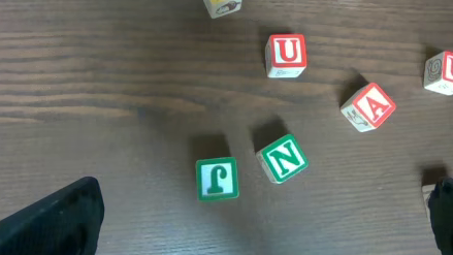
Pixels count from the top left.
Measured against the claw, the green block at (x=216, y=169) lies left.
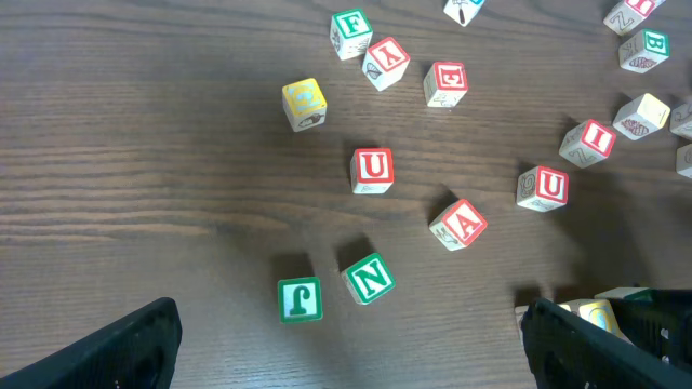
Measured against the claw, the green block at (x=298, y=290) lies left.
